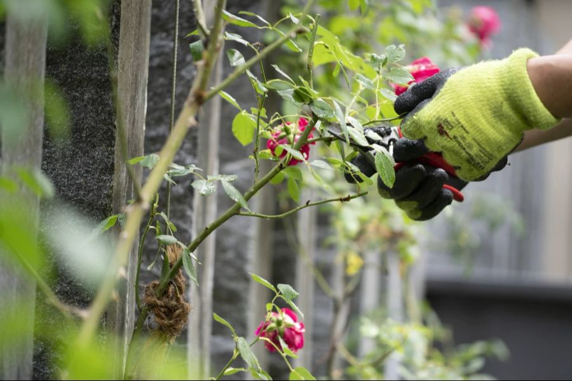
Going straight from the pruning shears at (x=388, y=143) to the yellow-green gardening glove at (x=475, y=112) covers 0.5 feet.
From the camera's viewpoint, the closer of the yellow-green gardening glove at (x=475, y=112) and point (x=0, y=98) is point (x=0, y=98).
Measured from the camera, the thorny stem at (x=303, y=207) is 3.9 feet away.
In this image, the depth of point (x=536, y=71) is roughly 4.0 feet.
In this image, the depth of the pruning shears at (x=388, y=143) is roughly 4.4 feet.
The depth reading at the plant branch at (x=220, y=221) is 3.8 feet.
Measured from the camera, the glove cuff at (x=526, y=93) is 3.9 feet away.
